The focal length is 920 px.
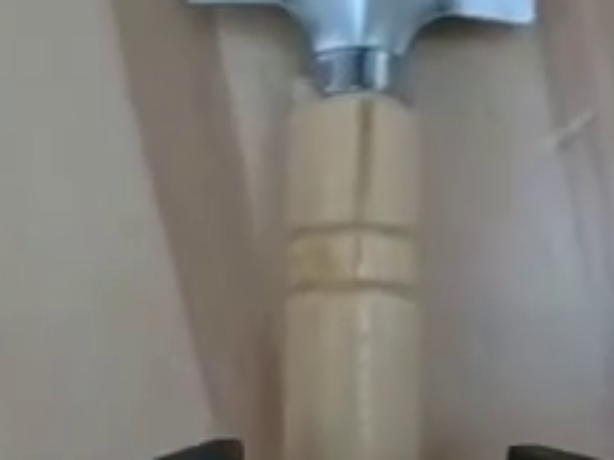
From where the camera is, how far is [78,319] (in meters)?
0.122

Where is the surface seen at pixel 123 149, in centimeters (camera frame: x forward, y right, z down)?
(12.5, -2.5, -1.1)

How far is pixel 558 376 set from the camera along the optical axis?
122mm

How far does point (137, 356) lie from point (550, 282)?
0.056 meters

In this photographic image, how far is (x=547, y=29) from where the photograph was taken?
5.09 inches

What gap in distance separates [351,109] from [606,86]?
0.038 metres

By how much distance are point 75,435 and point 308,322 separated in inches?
1.43

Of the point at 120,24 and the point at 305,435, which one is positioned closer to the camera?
the point at 305,435

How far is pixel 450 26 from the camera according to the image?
12.9 cm

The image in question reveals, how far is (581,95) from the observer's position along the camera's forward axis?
128 mm

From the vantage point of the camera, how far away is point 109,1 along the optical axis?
128mm

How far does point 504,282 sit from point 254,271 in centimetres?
3.4

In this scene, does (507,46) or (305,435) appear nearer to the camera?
(305,435)

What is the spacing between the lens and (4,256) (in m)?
0.123

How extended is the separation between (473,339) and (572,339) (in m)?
0.013

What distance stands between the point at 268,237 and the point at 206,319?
0.014 meters

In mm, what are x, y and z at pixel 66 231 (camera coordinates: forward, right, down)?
(124, -32, 0)

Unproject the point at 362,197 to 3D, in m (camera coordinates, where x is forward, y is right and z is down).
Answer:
(0.113, 0.007, -0.004)

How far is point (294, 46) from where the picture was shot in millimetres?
128

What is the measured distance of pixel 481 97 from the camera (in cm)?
12.8
